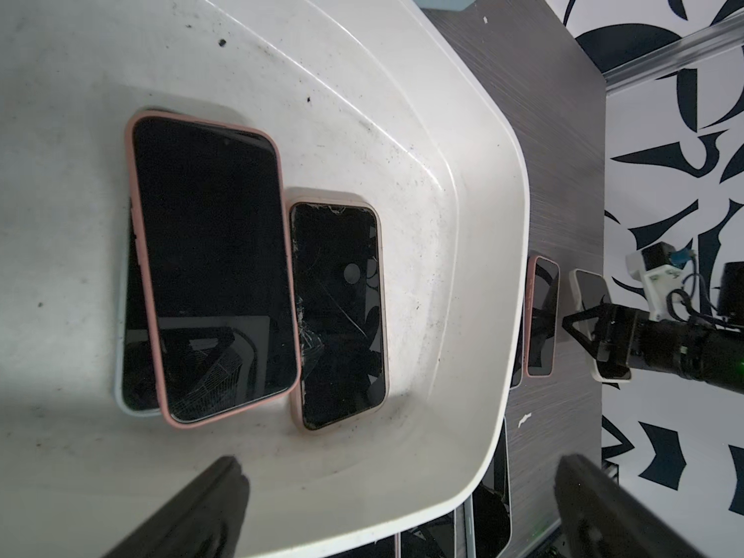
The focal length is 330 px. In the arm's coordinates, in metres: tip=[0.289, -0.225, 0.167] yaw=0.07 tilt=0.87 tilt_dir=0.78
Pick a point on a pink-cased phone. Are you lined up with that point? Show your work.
Pink-cased phone: at (139, 117)
Where the gripper would land, going straight down: (245, 394)
Gap right in the image ~ -0.053 m
Gap up in the image ~ 0.132 m
Image right, in the arm's axes = (cos(yaw), sin(yaw)) = (cos(0.07), sin(0.07)) = (0.998, 0.070)
Image up, in the arm's axes = (-sin(yaw), cos(yaw)) = (-0.070, 0.998)
Move = gap right * image right + gap up * image up = -0.053 * (0.998, 0.070) + 0.132 * (-0.070, 0.998) = (-0.062, 0.128) m
New position = tip + move = (0.289, -0.225) + (-0.062, 0.128) = (0.227, -0.097) m
Length of the move = sqrt((-0.062)**2 + 0.128**2) = 0.142 m
Lined up (within 0.02 m)? 0.142 >= 0.02, so no
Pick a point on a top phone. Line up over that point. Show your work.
Top phone: at (208, 216)
Where the gripper would land, going straight down: (245, 394)
Gap right in the image ~ -0.022 m
Gap up in the image ~ 0.092 m
Image right, in the arm's axes = (cos(yaw), sin(yaw)) = (cos(0.07), sin(0.07)) = (0.998, 0.070)
Image up, in the arm's axes = (-sin(yaw), cos(yaw)) = (-0.070, 0.998)
Move = gap right * image right + gap up * image up = -0.022 * (0.998, 0.070) + 0.092 * (-0.070, 0.998) = (-0.028, 0.090) m
New position = tip + move = (0.289, -0.225) + (-0.028, 0.090) = (0.261, -0.135) m
Length of the move = sqrt((-0.028)**2 + 0.090**2) = 0.094 m
Lined up to begin with (within 0.02 m)? 0.094 >= 0.02, so no
